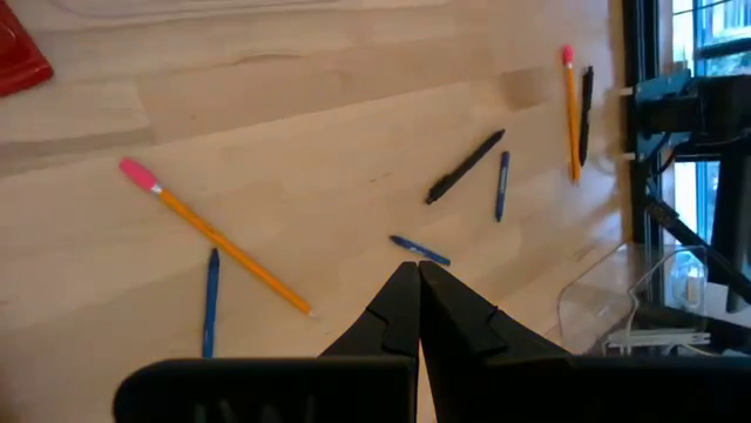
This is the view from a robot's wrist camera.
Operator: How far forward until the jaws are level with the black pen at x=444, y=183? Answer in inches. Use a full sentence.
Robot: Ignoring sideways offset, the black pen at x=444, y=183 is ahead of the fingertips along the gripper's pointing direction by 12.3 inches.
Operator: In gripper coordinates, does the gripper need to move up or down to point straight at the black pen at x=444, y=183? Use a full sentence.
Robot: In the gripper's own frame, pointing straight at the black pen at x=444, y=183 requires the gripper to move down.
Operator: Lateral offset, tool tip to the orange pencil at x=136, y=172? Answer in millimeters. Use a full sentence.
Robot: Compared with the fingertips, the orange pencil at x=136, y=172 sits off to the side by 181 millimeters to the left.
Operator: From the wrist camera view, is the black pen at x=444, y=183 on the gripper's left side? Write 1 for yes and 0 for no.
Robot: 0
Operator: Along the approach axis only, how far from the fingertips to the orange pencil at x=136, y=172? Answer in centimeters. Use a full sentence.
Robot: The axial distance from the jaws to the orange pencil at x=136, y=172 is 16.2 centimeters.
